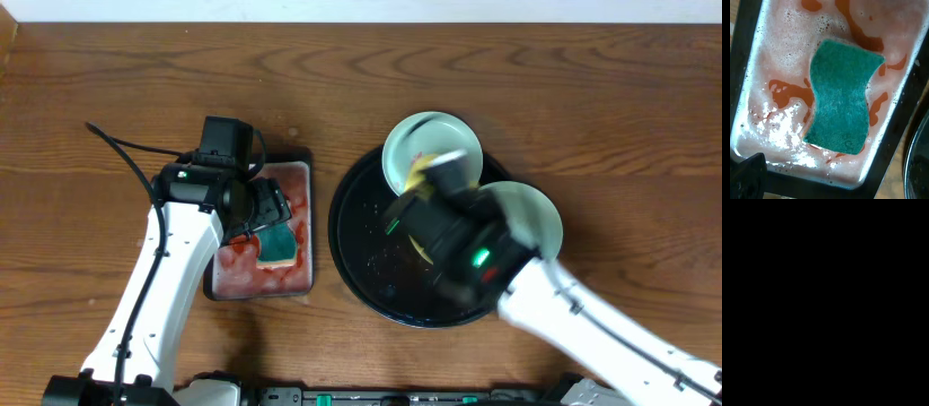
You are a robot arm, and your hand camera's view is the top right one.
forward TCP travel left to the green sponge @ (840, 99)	93mm.
